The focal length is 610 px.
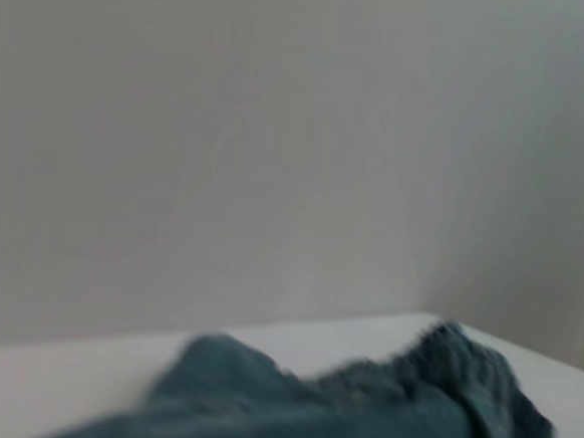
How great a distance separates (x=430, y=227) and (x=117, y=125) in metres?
0.43

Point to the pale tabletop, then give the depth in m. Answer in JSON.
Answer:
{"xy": [68, 367], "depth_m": 0.425}

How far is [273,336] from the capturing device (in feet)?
1.88

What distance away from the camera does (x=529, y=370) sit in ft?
2.09

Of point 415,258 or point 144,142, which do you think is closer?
point 144,142

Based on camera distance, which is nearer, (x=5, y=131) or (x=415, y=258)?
(x=5, y=131)

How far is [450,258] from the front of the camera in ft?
2.59

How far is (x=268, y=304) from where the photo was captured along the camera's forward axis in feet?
1.98

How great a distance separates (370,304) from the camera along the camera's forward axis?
71.5cm

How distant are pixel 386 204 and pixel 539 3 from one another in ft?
1.08

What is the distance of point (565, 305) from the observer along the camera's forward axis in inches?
41.50

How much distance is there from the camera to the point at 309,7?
1.753ft

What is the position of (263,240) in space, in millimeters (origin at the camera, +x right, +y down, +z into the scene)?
(-27, 20, 573)

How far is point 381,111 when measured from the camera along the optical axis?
0.63 meters

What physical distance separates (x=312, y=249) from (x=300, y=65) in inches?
7.28

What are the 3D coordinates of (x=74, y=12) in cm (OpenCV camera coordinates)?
(-14.3, -13.6, 40.8)

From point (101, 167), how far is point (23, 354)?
5.63 inches

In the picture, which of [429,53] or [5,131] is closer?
[5,131]
